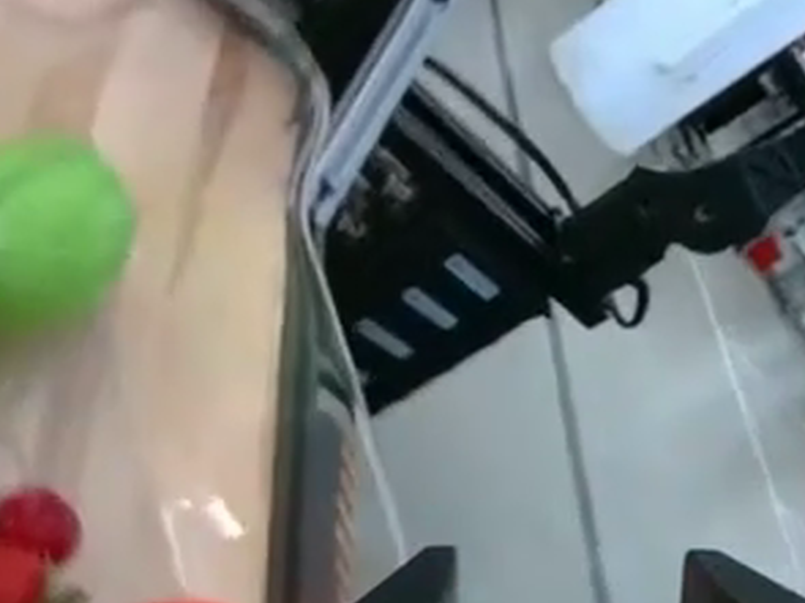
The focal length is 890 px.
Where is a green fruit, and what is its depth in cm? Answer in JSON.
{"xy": [28, 216], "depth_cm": 23.6}
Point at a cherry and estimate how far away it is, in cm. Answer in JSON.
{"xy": [28, 519], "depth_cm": 22.3}
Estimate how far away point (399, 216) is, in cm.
57.2
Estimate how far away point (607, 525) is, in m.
2.609
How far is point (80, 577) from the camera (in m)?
0.250
